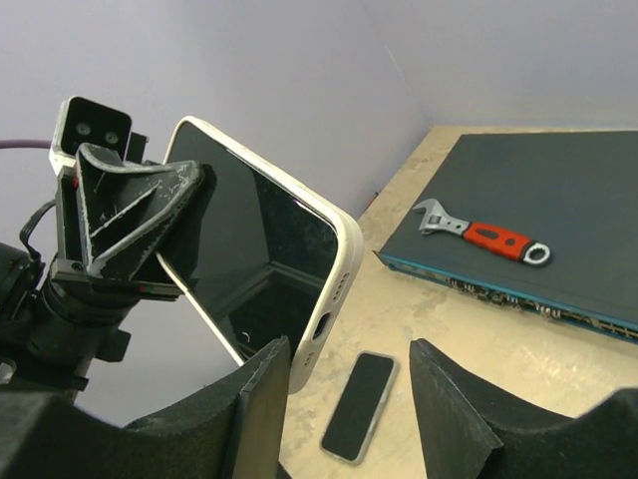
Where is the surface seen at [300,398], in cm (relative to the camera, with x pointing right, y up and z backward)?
(-2.8, -25.2, -68.6)

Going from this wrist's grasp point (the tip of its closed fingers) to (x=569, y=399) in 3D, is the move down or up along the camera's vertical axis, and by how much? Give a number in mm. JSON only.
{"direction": "down", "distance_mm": 145}

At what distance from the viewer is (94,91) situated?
64.6 cm

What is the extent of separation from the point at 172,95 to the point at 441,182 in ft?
1.508

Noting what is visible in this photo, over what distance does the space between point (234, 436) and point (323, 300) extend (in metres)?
0.077

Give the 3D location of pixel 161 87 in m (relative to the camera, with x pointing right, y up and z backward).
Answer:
(-0.240, 0.234, -0.690)

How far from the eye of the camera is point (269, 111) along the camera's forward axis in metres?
0.785

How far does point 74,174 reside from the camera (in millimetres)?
285

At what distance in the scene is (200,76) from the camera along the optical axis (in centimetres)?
71.4

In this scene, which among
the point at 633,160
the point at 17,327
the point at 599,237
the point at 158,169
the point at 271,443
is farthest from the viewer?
the point at 633,160

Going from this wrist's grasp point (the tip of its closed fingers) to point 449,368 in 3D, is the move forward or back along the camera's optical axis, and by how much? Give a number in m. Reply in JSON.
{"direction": "back", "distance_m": 0.045}

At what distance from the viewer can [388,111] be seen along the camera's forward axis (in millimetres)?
915

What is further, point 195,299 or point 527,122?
point 527,122

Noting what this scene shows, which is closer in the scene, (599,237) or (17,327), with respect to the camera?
(17,327)

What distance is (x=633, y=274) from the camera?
0.437 meters

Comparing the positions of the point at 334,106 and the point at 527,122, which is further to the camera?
the point at 334,106

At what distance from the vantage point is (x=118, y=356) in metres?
0.342

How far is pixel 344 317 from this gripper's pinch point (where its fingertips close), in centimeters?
60.5

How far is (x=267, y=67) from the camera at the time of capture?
2.513 feet

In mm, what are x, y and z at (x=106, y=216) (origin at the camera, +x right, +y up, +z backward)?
(-120, 13, -257)

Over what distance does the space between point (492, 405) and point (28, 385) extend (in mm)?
338

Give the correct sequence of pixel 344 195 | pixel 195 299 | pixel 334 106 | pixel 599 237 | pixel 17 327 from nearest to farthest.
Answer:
pixel 195 299 < pixel 17 327 < pixel 599 237 < pixel 334 106 < pixel 344 195

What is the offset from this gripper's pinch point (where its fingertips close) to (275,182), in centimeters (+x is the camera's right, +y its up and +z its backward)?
(-2.8, 5.1, -2.7)

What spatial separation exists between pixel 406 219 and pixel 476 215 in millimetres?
129

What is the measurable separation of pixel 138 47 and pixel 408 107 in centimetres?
53.9

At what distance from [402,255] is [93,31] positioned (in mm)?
550

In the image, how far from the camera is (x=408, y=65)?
2.869ft
